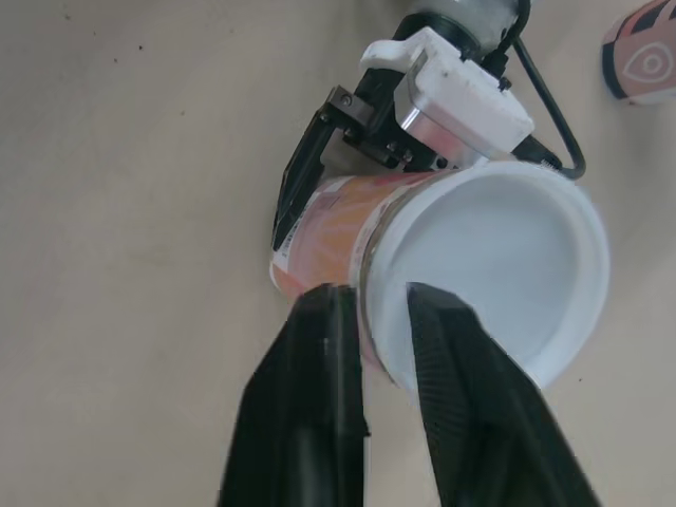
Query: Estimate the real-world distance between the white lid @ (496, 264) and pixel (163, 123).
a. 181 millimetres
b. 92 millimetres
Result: a
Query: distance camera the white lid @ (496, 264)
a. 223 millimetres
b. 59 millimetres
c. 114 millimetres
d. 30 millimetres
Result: c
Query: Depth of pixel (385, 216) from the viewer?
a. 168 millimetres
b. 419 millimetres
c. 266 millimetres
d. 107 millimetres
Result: d
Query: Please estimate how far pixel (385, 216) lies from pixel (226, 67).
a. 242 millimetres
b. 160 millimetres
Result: b
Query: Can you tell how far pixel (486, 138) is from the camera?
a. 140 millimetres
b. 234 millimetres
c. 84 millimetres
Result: a
